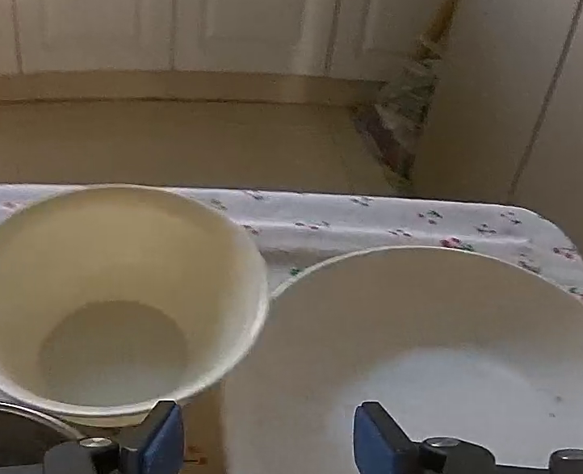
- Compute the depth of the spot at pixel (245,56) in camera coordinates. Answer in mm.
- 1332 millimetres
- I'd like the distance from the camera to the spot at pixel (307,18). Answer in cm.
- 129.1 centimetres
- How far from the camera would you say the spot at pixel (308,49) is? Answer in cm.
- 134.2 centimetres
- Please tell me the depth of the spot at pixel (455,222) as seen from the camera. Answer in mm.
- 305 millimetres
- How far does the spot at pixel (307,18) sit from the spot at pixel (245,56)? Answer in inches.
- 6.4 inches
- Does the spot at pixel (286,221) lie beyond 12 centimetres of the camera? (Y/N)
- Y
